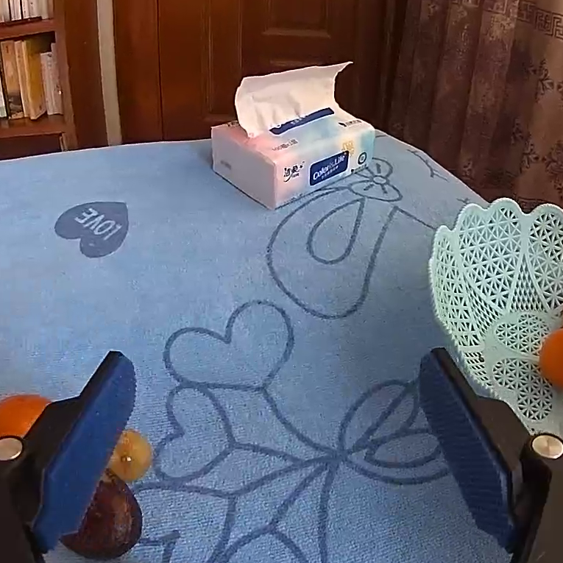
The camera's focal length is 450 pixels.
What does the tissue box at pixel (316,149) measure across? Approximately 64 mm.
Estimate depth: the dark brown fruit at pixel (111,528). Approximately 139 mm.
I'd like the distance from the camera to the tissue box at pixel (316,149). Approximately 371 mm.
Who is nearer to the camera, the blue cloth at pixel (303,508) or the basket at pixel (508,269)? The blue cloth.
What would the tissue box at pixel (316,149) measure tip to tip? Approximately 149 mm.
